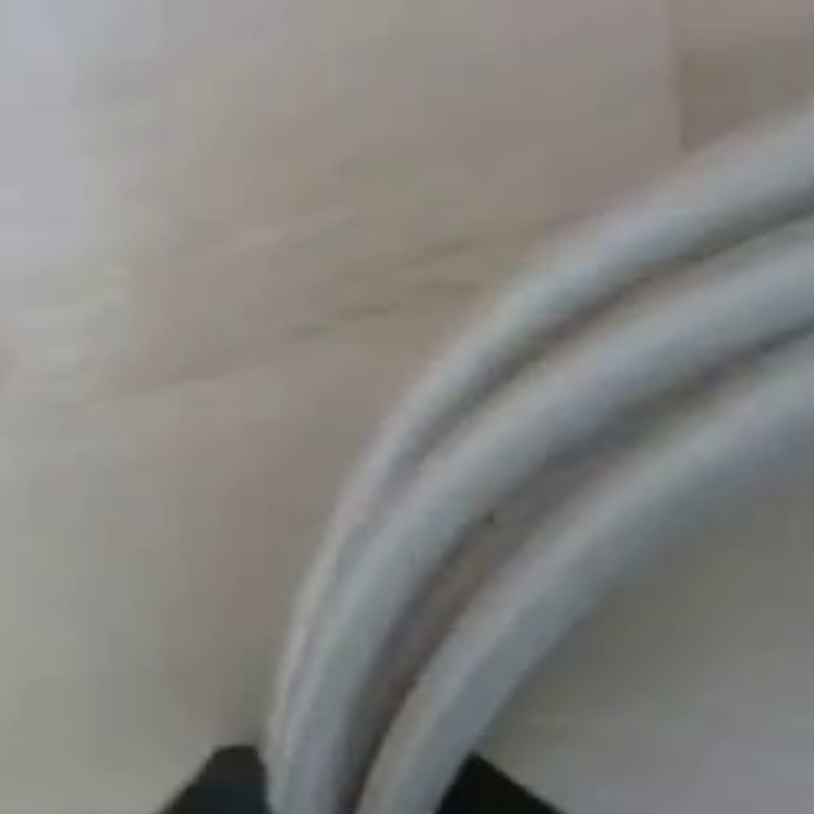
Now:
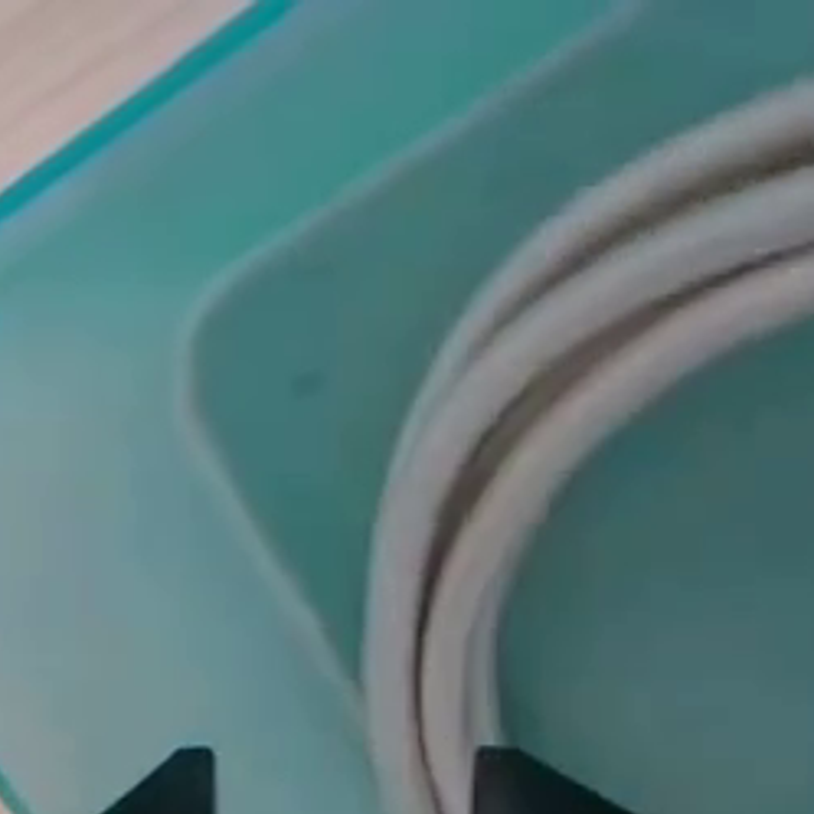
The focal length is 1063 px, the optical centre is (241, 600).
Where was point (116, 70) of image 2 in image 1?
out of view
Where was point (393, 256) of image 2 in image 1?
out of view
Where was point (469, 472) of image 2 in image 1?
moved
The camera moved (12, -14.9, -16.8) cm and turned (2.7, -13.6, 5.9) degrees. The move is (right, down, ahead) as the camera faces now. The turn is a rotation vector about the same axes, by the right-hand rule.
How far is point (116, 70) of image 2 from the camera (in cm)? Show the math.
Match in image 1: out of view, so can't triangulate
Depth ≈ 13.4 cm
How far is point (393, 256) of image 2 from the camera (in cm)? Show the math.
Match in image 1: out of view, so can't triangulate
Depth ≈ 12.1 cm
